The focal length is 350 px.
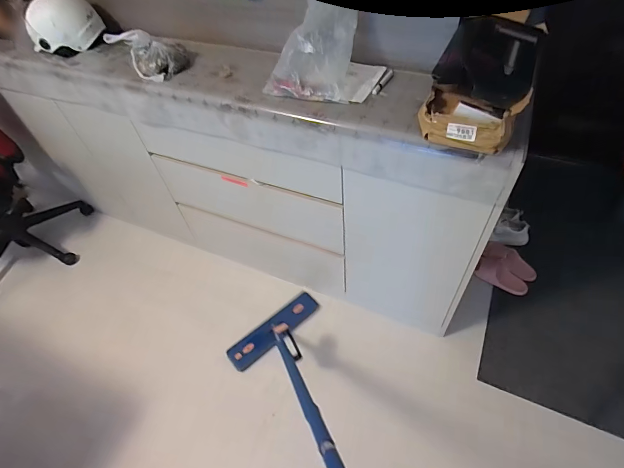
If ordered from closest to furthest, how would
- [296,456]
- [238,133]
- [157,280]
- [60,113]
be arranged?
[238,133] < [296,456] < [60,113] < [157,280]

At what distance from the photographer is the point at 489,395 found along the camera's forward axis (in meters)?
1.259

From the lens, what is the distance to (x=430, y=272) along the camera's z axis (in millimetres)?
1423

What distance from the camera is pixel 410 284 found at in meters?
1.462

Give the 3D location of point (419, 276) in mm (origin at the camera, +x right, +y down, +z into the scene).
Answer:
(451, 177, 1446)

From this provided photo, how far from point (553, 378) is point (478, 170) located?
1.184 metres

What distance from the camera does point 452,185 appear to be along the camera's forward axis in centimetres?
81.3

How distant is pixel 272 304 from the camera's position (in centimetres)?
154.9

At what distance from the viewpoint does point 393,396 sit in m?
1.394

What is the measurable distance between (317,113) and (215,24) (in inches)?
30.98

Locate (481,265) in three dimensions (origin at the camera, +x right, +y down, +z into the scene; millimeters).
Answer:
(747, 139, 1512)

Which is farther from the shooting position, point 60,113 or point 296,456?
point 60,113

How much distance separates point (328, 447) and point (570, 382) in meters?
1.271

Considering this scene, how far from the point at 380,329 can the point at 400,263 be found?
11.48 inches

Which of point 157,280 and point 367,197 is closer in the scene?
point 367,197

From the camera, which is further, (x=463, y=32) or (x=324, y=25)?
(x=324, y=25)

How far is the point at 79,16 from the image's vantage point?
1.214m

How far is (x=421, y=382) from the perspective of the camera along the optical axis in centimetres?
137.0

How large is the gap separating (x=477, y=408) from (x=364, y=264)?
2.245ft

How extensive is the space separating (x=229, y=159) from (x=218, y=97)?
45.9 cm

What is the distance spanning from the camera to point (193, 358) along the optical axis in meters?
1.556

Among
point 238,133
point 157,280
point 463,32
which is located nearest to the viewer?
point 463,32

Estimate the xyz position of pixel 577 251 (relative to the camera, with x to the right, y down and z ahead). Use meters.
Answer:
(1.197, 0.080, 1.534)
